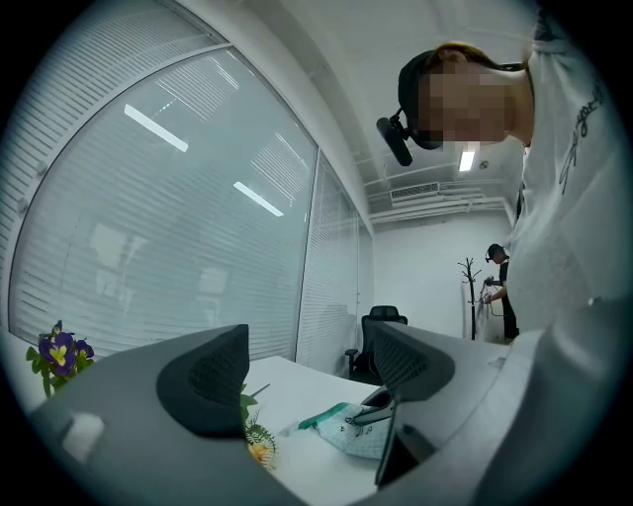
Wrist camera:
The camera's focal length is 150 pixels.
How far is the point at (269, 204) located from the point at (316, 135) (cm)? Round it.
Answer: 100
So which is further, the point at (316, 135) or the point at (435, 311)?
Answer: point at (435, 311)
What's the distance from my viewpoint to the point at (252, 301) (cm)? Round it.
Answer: 56
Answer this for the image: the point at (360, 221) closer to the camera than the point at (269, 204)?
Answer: no
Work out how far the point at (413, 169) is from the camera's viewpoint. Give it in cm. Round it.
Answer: 225
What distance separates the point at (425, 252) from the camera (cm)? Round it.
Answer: 249
